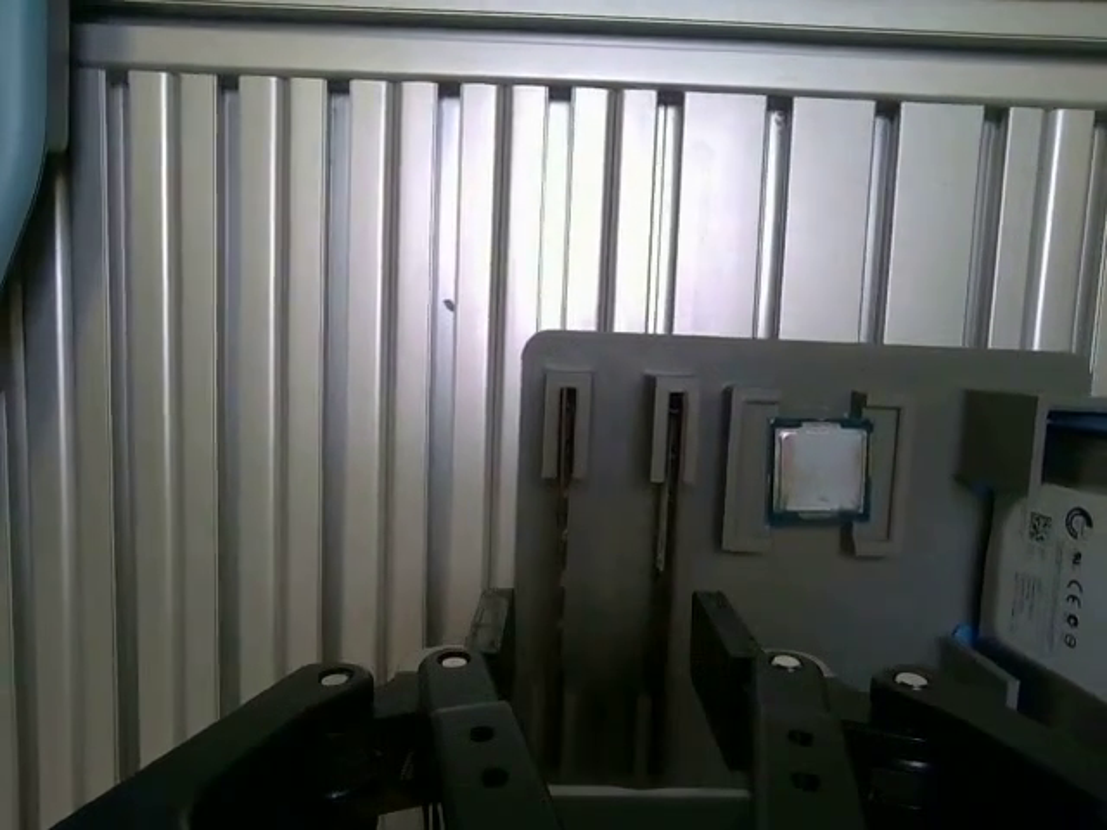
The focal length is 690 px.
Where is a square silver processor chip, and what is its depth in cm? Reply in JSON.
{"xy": [820, 457], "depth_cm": 23.5}
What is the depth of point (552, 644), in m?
0.25
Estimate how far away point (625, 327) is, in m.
0.25
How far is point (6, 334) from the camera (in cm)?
25.1
